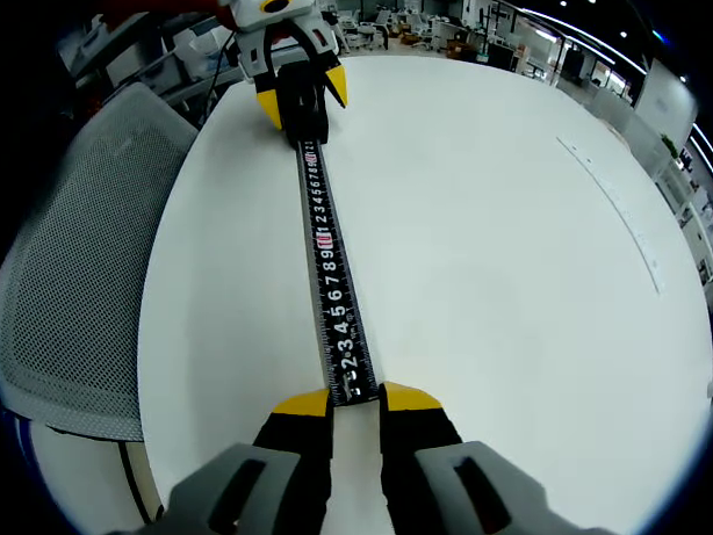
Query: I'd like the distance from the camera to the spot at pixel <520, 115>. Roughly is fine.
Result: 29 cm
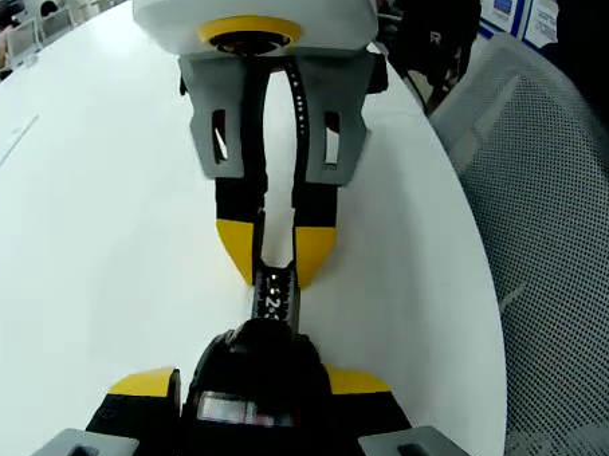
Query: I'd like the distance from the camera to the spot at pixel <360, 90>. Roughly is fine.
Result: 12 cm
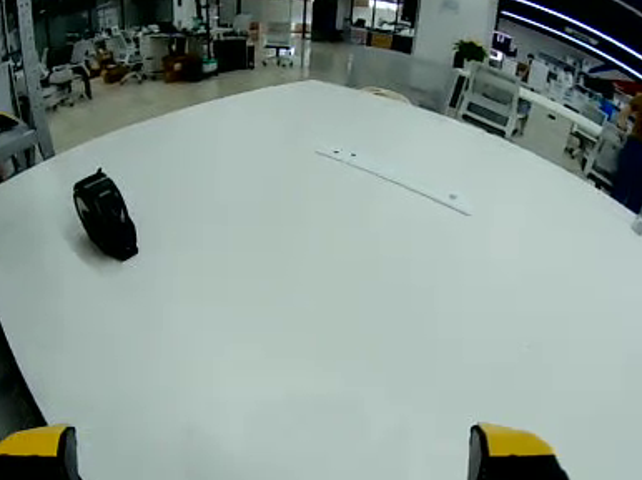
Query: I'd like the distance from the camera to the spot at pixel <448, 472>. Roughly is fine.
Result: 22 cm
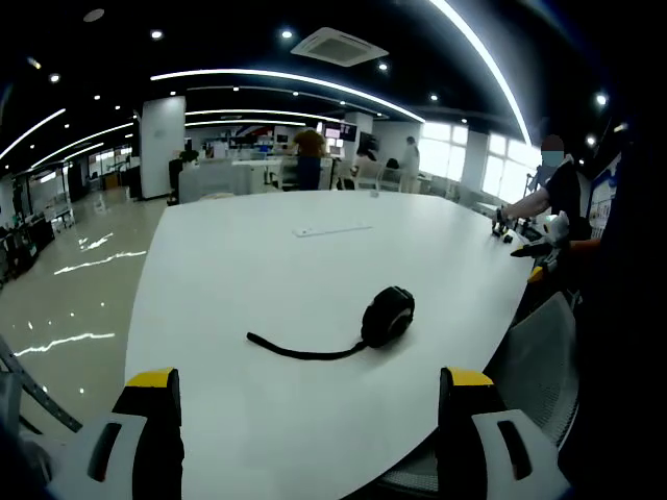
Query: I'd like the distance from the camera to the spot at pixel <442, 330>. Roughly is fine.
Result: 35 cm
